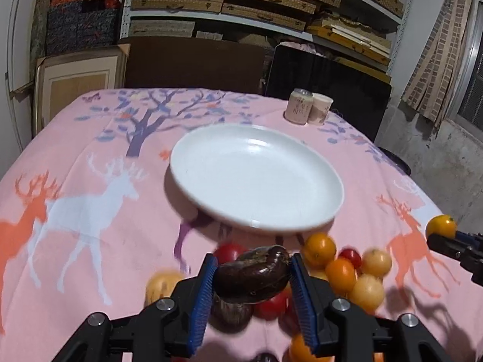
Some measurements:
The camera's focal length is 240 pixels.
Down or up in the picture: which way must the white oval plate located at 250,176 go to end up at the dark wrinkled fruit located at 258,274?
Down.
Take the can located at 301,98 as the reference point: in the frame, is the dark wrinkled fruit located at 258,274 up or down from it?
Down.
If the fingers spread to 3.1 centimetres, is the can located at 301,98 narrow enough for them? (yes/no)
No.
